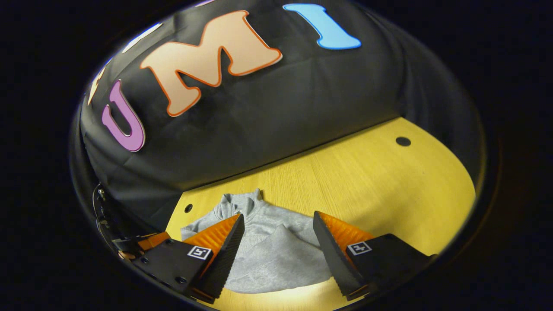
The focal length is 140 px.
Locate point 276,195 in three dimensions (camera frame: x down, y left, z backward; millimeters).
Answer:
(118, 3, -383)

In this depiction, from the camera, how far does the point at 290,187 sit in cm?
38.7

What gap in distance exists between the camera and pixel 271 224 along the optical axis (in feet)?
0.92

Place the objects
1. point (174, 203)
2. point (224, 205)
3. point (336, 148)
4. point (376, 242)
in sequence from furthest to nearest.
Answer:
point (174, 203)
point (336, 148)
point (224, 205)
point (376, 242)

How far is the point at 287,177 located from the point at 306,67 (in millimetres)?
363

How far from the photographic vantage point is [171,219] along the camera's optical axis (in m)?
0.45

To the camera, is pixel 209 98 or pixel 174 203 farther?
pixel 174 203

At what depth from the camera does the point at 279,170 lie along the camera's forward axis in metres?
0.47

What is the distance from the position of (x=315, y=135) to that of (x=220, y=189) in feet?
1.37

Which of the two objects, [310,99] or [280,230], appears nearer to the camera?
[280,230]

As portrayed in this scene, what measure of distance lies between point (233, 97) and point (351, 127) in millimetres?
348

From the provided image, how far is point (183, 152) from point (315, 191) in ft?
1.38

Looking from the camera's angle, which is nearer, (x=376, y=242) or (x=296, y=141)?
(x=376, y=242)

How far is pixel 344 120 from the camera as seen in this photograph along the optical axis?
0.35m

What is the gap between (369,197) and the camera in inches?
10.03

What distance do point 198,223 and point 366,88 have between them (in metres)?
0.72

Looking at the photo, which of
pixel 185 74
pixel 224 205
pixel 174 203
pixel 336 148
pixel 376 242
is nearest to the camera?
pixel 376 242

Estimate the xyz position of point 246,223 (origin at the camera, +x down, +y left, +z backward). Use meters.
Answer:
(0.189, 0.079, -0.315)

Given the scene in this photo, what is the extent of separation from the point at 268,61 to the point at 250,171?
1.411 ft

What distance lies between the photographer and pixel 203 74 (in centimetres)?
24.7

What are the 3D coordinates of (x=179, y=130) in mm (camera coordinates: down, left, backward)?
(-94, 286, -329)

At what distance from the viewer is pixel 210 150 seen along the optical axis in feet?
1.27

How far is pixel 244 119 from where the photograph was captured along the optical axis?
341 millimetres
